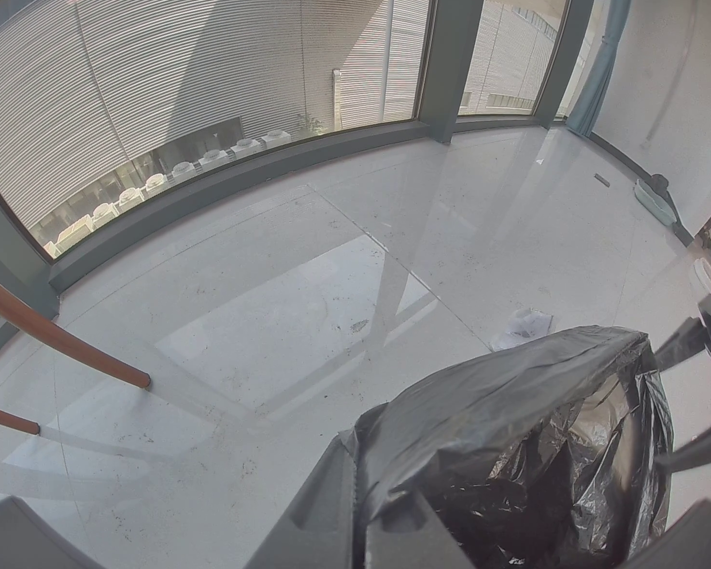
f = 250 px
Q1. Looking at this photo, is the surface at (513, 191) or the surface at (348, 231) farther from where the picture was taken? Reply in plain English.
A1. The surface at (513, 191) is the more distant one.

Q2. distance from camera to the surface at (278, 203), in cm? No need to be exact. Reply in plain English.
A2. Looks like 66 centimetres.

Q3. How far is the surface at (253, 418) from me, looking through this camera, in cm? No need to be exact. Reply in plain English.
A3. The camera is 33 centimetres from the surface at (253, 418).

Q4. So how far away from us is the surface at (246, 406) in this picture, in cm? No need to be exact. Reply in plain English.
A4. 34 centimetres or so.

